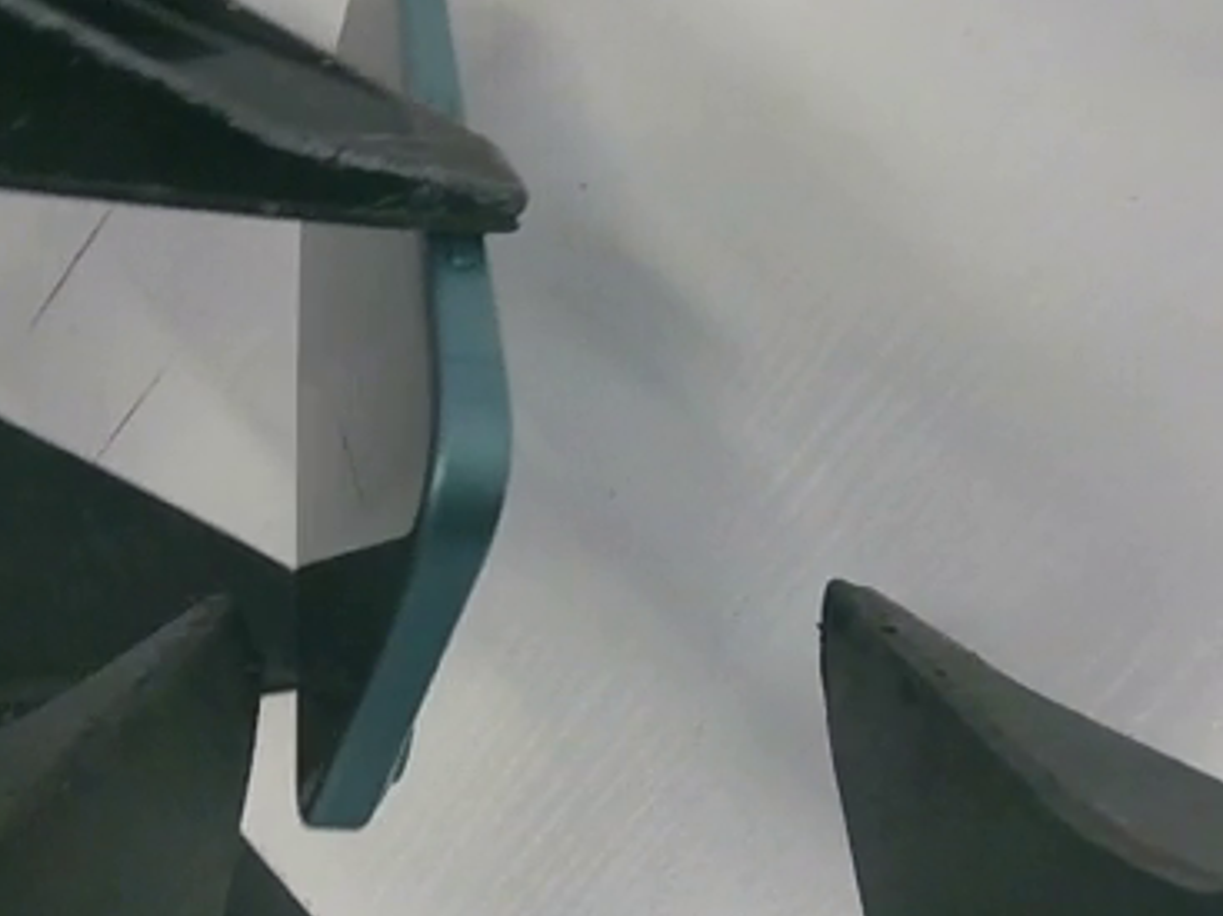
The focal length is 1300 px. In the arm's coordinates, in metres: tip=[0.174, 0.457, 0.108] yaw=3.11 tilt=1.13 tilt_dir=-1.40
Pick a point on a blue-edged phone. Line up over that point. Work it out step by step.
Blue-edged phone: at (401, 414)
Spot straight below the gripper: (538, 620)
Offset right in the picture ≈ -0.007 m
Offset up in the picture ≈ 0.021 m
Picture right, in the arm's axes = (cos(yaw), sin(yaw)) = (cos(3.11), sin(3.11)) = (-1.000, 0.032)
Picture up, in the arm's axes = (-sin(yaw), cos(yaw)) = (-0.032, -1.000)
Move = offset right · picture right + offset up · picture up = -0.007 · (-1.000, 0.032) + 0.021 · (-0.032, -1.000) = (0.006, -0.021) m
New position = tip + move = (0.174, 0.457) + (0.006, -0.021) = (0.180, 0.436) m
Distance to move = √(0.006² + (-0.021)²) = 0.022 m
Lined up already (within 0.02 m)? 0.022 ≥ 0.02, so no
